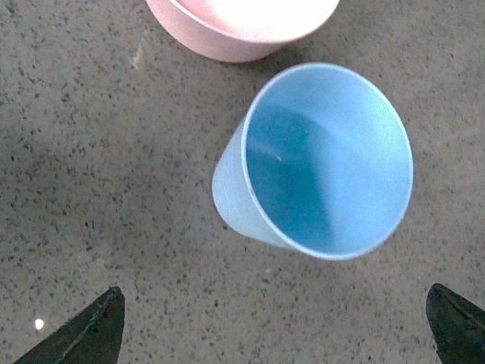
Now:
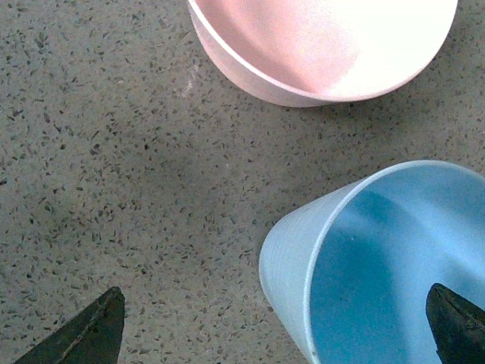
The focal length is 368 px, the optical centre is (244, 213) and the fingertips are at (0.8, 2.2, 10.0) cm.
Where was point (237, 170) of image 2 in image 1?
[188, 114]
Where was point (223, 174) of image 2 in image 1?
[176, 118]
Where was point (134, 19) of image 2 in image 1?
out of view
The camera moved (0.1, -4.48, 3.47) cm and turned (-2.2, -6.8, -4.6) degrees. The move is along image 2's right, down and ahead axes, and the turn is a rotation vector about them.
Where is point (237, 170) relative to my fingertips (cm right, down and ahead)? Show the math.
Match in image 1: (188, 114)
Lens distortion: small
With the camera's turn undone = (188, 114) rotated by (2.2, 6.8, 4.6) degrees = (240, 97)
Parallax in y = 97 - 170 = -73 px
Pixels from centre = 97 - 213 = -116 px
Depth = (focal length * move down - pixels from centre * move ahead) / parallax = (368 * (-4.48) - (-116) * 3.47) / (-73) = (-1648.64 - (-402.52)) / (-73) = -1246.12 / (-73) = 17.1 cm
Right of the camera = (x - centre x) * depth / focal length = (237 - 244) * 17.1 / 368 = -0.3 cm
Down from the camera = (y - centre y) * depth / focal length = (170 - 213) * 17.1 / 368 = -2.0 cm
From the fingertips = (right, down, depth) - fingertips = (-0.3, -2.0, 17.1) - (0.8, 2.2, 10.0) = (-1.1, -4.2, 7.1) cm
Would the fingertips close on that exact spot? no
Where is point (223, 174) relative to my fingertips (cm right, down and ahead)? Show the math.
Match in image 1: (176, 118)
Lens distortion: small
With the camera's turn undone = (176, 118) rotated by (2.2, 6.8, 4.6) degrees = (228, 101)
Parallax in y = 101 - 174 = -73 px
Pixels from centre = 101 - 213 = -112 px
Depth = (focal length * move down - pixels from centre * move ahead) / parallax = (368 * (-4.48) - (-112) * 3.47) / (-73) = (-1648.64 - (-388.64)) / (-73) = -1260 / (-73) = 17.3 cm
Right of the camera = (x - centre x) * depth / focal length = (223 - 244) * 17.3 / 368 = -1.0 cm
Down from the camera = (y - centre y) * depth / focal length = (174 - 213) * 17.3 / 368 = -1.8 cm
From the fingertips = (right, down, depth) - fingertips = (-1.0, -1.8, 17.3) - (0.8, 2.2, 10.0) = (-1.8, -4.0, 7.3) cm
Would the fingertips close on that exact spot? no
